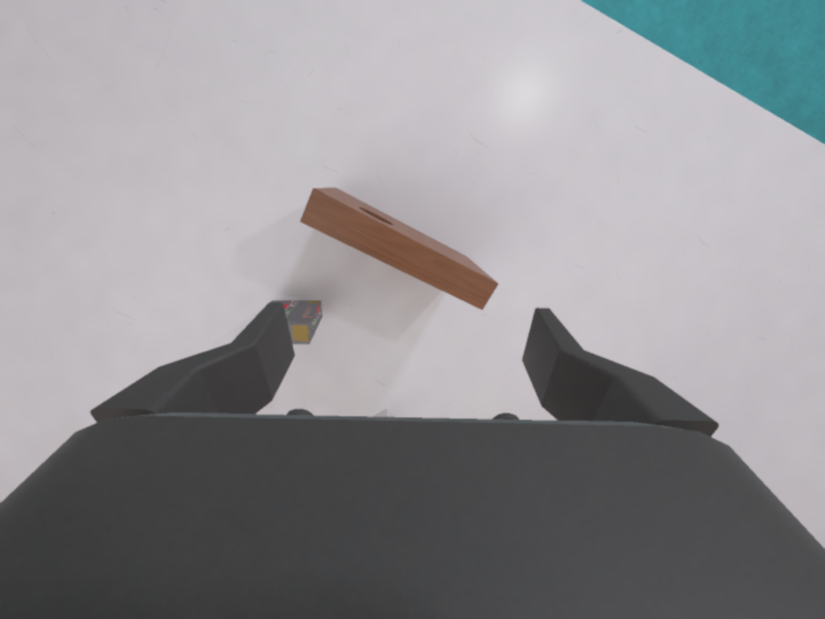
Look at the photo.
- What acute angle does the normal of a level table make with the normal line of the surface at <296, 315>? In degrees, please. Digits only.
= 90
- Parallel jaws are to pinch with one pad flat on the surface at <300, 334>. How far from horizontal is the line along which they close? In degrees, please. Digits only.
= 89
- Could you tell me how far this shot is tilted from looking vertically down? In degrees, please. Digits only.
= 22
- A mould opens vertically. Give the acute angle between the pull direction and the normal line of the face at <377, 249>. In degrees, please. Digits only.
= 0
